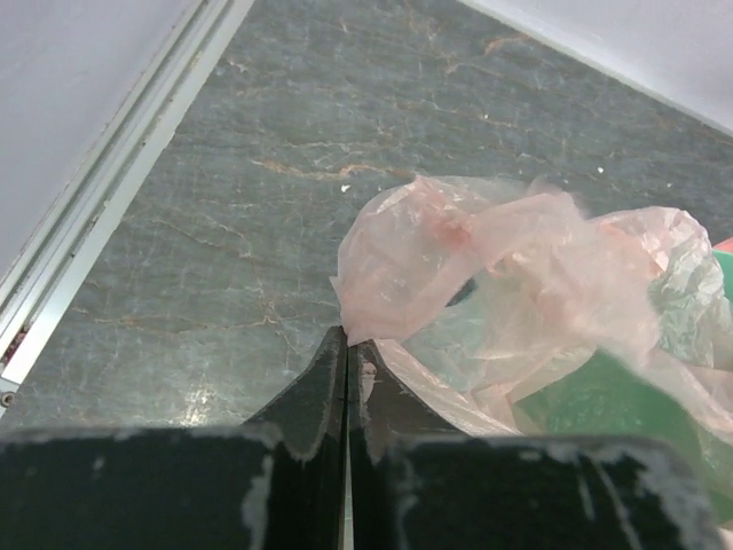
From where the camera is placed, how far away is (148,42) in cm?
53.6

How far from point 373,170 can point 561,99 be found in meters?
0.28

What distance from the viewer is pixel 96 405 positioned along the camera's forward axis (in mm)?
414

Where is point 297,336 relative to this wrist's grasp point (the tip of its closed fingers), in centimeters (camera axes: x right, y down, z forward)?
(-6.1, 3.9, 32.1)

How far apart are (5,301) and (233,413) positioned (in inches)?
9.23

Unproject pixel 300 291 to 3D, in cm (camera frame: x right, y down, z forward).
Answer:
(-6.5, 1.6, 48.3)

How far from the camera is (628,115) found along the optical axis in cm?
64.9

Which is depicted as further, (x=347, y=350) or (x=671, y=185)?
(x=671, y=185)

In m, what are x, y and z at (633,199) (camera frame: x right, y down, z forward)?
(0.327, -0.092, 0.611)

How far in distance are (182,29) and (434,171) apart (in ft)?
1.08

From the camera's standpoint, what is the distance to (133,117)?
0.51m

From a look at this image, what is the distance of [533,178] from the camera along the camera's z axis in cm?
58.5

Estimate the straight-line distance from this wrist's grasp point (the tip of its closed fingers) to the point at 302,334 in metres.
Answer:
0.33

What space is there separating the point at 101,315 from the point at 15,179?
140mm

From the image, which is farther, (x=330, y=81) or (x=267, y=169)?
(x=330, y=81)

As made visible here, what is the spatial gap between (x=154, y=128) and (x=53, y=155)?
97 mm

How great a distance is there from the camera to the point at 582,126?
2.051 ft

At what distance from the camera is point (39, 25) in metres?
0.38

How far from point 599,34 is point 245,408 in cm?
63.0

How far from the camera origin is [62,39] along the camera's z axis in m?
0.41

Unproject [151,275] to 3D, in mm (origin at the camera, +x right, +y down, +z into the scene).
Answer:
(-200, 1, 455)

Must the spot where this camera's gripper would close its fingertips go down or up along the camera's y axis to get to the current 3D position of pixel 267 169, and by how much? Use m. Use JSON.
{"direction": "up", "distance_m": 0.129}

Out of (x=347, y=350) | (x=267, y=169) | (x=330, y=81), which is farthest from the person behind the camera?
(x=330, y=81)

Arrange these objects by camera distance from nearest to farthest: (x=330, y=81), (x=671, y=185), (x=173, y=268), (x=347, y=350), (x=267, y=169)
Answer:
(x=347, y=350) < (x=173, y=268) < (x=267, y=169) < (x=330, y=81) < (x=671, y=185)

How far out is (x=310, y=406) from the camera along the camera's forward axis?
0.09 metres

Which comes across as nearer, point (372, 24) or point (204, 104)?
point (204, 104)

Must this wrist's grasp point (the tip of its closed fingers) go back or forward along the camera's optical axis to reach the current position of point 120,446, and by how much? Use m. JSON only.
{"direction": "back", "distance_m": 0.116}
